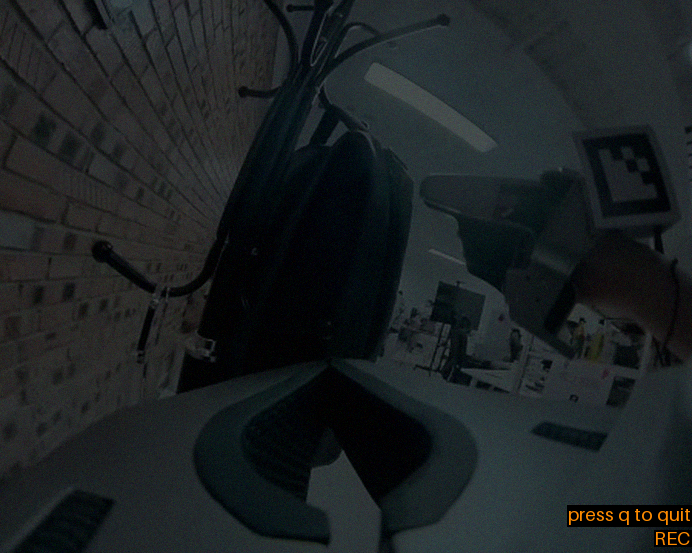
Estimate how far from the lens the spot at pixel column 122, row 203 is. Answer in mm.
About 441 millimeters
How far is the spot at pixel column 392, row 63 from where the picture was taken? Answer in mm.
About 1372 millimeters
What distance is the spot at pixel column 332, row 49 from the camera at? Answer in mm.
About 248 millimeters
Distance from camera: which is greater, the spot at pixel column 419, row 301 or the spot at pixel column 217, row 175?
The spot at pixel column 419, row 301
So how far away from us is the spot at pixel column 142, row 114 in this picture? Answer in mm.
About 359 millimeters
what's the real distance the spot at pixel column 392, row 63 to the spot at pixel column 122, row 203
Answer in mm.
About 2002 millimeters
